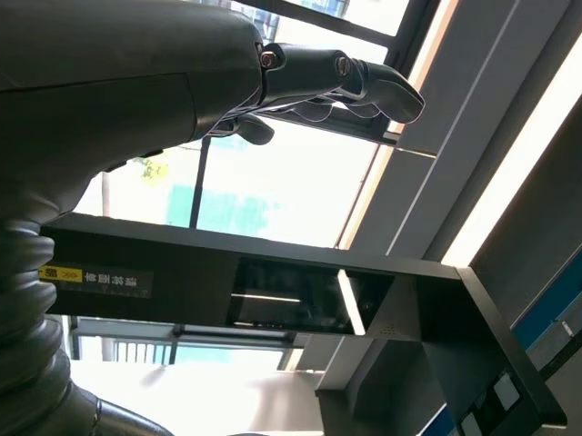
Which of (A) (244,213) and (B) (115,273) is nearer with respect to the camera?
(B) (115,273)

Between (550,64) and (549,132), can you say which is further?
(550,64)

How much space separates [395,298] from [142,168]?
2914 millimetres

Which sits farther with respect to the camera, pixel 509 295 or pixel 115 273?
pixel 509 295

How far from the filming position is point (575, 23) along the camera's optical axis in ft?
7.417

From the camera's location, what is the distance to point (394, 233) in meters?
3.317

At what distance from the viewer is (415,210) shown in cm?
297.2

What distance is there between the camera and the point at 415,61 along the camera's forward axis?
8.910 ft

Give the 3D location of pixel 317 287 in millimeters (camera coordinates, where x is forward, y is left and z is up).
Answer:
(571, -40, -101)

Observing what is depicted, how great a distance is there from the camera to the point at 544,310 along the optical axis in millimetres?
1785

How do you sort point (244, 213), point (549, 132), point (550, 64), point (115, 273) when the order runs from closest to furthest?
point (115, 273) → point (549, 132) → point (550, 64) → point (244, 213)

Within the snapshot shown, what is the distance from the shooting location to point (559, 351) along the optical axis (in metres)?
1.903

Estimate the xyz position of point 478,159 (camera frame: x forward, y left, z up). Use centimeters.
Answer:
(278.5, -137.5, 42.9)

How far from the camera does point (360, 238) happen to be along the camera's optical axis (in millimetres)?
3337

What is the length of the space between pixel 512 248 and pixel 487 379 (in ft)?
7.499

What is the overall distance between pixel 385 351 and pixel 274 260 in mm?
3268

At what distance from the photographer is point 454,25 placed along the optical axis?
2.480 m

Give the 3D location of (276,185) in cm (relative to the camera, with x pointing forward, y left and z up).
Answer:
(328.6, 11.0, 26.8)

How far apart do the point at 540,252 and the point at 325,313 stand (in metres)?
2.229

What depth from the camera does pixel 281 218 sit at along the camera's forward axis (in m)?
3.462

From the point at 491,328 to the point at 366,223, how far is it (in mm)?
2766

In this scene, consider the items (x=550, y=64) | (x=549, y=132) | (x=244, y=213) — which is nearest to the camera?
(x=549, y=132)
